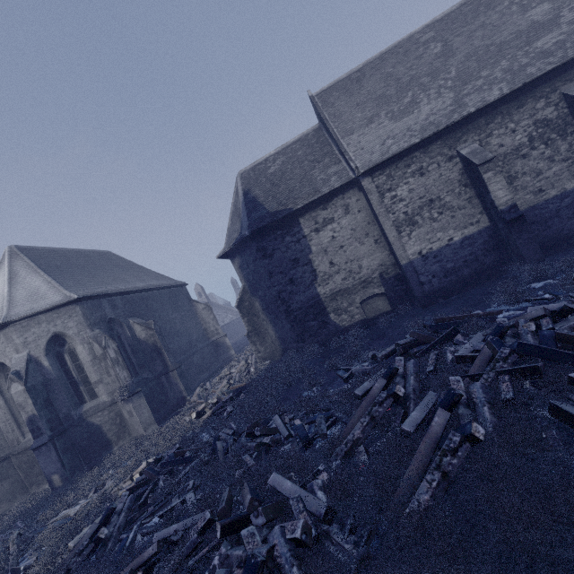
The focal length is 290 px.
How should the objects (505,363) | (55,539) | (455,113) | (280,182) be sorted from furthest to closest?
(280,182)
(455,113)
(55,539)
(505,363)

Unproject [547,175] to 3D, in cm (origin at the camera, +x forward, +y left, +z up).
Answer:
(1201, -1090, 467)

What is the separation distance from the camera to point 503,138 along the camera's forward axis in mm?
12195

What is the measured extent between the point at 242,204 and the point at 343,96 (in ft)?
26.9

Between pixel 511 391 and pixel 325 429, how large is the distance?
3.86 metres

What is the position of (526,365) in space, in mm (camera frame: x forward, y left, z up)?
(5031, -4206, -1376)

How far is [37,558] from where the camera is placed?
7.48 m

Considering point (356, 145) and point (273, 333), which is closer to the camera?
point (356, 145)

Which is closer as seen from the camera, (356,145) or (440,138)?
(440,138)

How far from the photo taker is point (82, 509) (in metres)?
8.88

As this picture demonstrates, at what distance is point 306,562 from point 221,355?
20.9 meters

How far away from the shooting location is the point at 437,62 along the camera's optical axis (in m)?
14.2

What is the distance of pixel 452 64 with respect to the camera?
1379cm

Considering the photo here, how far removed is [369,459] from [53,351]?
15081 millimetres

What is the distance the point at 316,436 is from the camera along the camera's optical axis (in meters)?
6.81

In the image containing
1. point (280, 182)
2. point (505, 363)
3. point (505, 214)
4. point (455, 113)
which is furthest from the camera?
point (280, 182)

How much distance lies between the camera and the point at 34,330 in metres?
13.0

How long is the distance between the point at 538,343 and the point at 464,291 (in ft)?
25.4

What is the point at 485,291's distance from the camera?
11.6 metres

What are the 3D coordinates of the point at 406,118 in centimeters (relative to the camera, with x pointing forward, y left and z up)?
(1358, -566, 796)

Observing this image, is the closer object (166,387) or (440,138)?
(440,138)

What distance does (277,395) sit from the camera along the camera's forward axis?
1074 centimetres

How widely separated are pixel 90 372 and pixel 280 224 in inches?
465
